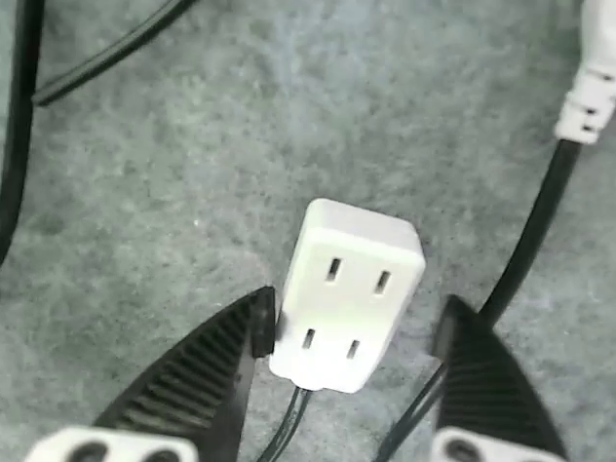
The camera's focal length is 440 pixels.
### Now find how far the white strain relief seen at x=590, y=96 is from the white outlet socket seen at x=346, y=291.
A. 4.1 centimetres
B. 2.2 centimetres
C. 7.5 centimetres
C

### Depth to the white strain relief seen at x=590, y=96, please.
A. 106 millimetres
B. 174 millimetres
A

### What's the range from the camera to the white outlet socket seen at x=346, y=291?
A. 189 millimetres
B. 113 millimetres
B

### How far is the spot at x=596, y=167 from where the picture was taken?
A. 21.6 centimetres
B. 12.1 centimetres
B

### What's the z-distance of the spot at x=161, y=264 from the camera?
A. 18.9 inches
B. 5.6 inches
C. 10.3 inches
B

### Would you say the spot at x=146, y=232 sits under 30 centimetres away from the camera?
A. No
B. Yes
B

